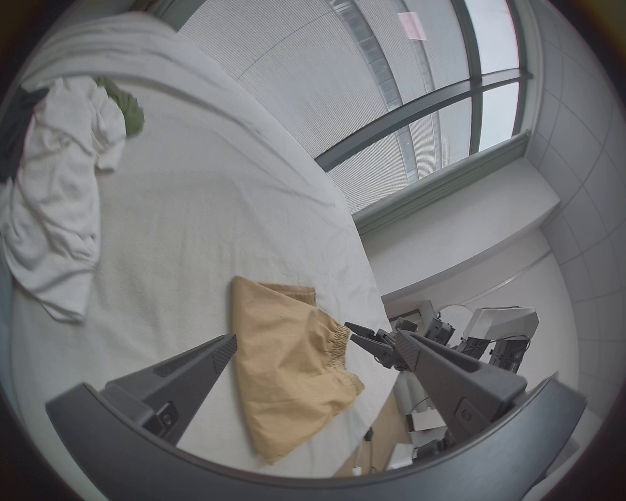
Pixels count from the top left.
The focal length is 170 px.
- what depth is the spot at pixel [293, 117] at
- ~949 millimeters.
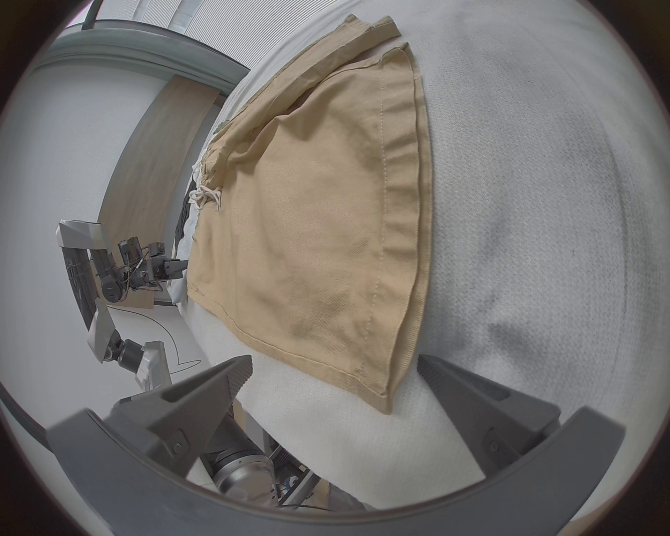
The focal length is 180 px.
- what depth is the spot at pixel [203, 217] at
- ~295 millimeters.
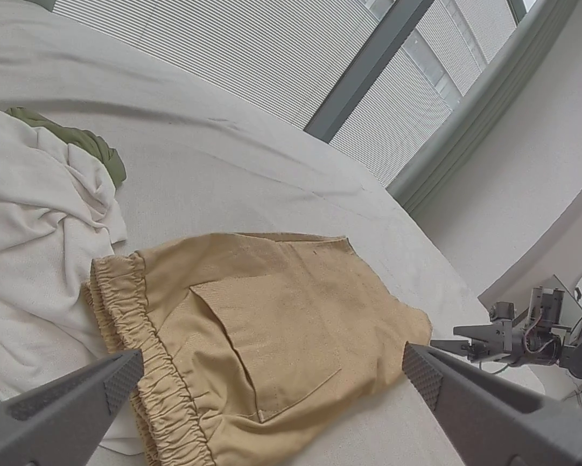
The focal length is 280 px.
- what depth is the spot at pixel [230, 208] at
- ~403 millimeters.
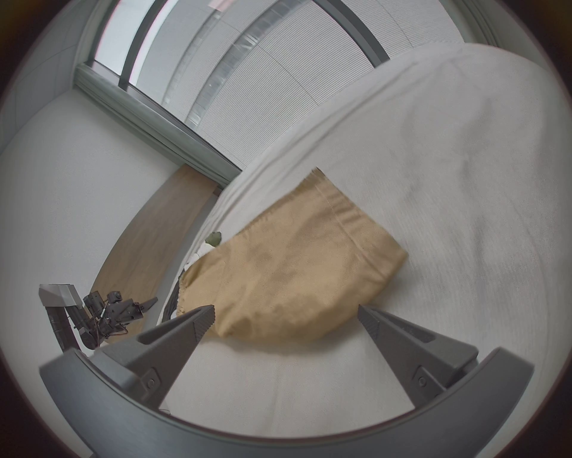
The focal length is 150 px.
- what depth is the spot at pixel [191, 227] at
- ~1107 millimeters.
